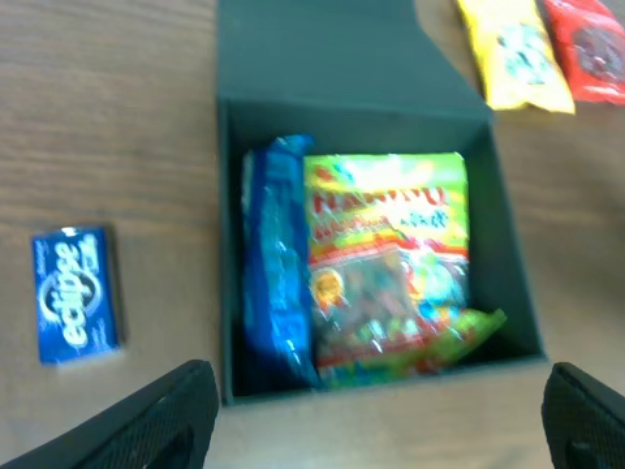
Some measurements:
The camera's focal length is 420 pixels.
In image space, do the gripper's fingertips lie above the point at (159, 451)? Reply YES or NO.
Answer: YES.
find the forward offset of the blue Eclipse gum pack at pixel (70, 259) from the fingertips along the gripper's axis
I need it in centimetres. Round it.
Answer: 15 cm.
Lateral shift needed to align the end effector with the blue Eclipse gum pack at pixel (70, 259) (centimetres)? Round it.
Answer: Left by 19 cm.
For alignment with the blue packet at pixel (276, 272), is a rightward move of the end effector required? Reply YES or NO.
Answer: NO.
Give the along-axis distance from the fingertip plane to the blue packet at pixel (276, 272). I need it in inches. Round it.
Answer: 6 in.
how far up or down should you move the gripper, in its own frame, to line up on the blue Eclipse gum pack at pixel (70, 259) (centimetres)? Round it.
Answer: Down by 5 cm.
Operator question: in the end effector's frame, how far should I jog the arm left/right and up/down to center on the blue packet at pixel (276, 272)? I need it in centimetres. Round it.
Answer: Left by 6 cm, down by 7 cm.
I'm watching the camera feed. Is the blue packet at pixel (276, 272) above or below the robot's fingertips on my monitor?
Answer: Above.
